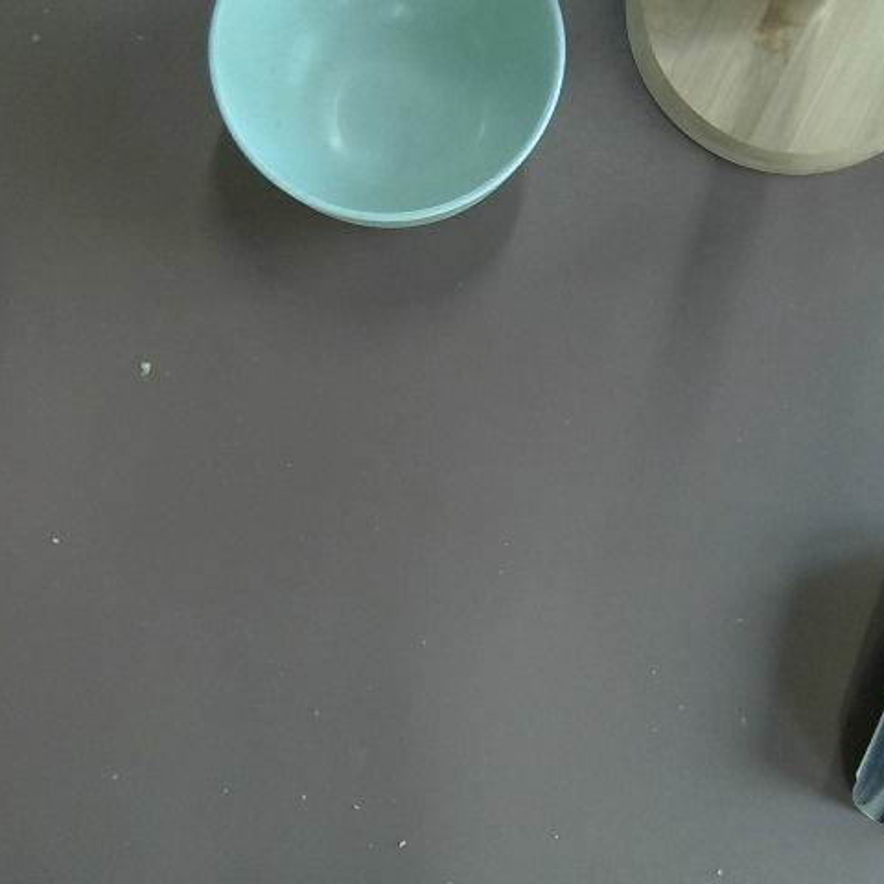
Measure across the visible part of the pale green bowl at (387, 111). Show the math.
True size ≈ 12.3 cm
Edge pixels: (221, 113), (551, 113)
Size in the image = 551 − 221 = 330 px
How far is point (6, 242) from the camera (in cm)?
37.0
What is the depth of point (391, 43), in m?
0.368
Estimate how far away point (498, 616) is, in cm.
36.4
